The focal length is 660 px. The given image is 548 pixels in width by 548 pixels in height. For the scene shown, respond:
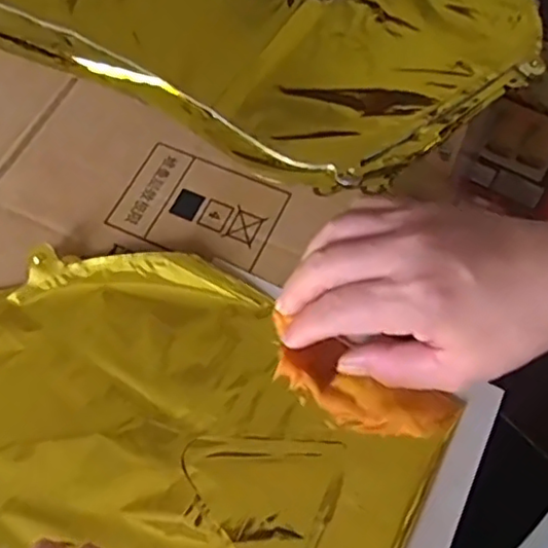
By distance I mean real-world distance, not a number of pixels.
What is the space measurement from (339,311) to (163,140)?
176mm

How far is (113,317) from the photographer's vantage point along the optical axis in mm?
346

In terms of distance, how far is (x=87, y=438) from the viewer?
31.1cm

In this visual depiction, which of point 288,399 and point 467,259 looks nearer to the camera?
point 467,259

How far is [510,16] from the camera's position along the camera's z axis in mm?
457

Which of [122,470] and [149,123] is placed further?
[149,123]

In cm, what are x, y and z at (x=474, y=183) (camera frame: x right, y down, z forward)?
(25.8, -11.7, 86.5)

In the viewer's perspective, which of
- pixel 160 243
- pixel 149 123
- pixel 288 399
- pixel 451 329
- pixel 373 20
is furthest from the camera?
pixel 373 20

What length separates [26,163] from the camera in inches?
15.57

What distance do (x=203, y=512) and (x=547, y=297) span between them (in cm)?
17.9

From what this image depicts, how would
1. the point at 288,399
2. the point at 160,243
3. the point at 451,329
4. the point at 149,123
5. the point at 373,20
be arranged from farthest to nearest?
the point at 373,20 > the point at 149,123 > the point at 160,243 > the point at 288,399 > the point at 451,329

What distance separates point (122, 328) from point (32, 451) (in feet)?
0.247

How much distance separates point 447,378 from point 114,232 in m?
0.197

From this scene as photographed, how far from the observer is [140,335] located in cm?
34.2

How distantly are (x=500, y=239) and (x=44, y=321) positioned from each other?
23.0 centimetres

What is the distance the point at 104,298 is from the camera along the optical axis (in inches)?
13.76

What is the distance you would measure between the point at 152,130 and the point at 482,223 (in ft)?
0.692

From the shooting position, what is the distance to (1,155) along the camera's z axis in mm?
398

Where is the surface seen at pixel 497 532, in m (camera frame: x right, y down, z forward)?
(0.140, 0.162, 0.429)

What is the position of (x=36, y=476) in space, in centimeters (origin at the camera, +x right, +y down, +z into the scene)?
(-10.9, 9.3, 29.9)

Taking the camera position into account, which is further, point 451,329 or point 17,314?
point 17,314

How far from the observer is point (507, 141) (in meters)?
0.841

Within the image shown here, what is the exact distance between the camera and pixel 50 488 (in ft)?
0.976
